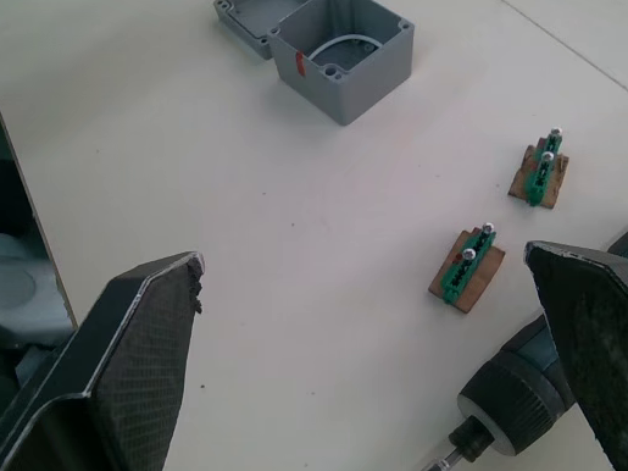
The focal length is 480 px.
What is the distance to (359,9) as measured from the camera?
0.339 meters

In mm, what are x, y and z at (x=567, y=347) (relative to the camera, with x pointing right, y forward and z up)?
(47, 86, -21)

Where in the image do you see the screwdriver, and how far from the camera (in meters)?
(516, 395), 0.191 meters

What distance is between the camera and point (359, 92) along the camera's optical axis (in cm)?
31.2

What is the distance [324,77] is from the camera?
0.302m

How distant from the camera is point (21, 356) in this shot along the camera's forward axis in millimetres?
423

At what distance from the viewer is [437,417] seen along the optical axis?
9.16 inches

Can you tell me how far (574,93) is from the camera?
1.008 feet

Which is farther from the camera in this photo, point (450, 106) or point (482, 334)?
point (450, 106)

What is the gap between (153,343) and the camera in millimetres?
77

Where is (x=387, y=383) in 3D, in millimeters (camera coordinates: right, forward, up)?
(38, 245, -76)

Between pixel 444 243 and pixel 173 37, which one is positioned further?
pixel 173 37

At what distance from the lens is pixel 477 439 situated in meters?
0.199

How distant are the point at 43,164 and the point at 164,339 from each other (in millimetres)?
336

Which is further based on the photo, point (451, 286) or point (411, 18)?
point (411, 18)

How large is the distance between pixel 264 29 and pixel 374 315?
252 mm

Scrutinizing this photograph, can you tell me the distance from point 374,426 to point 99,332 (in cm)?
19.7

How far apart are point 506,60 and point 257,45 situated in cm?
18.5
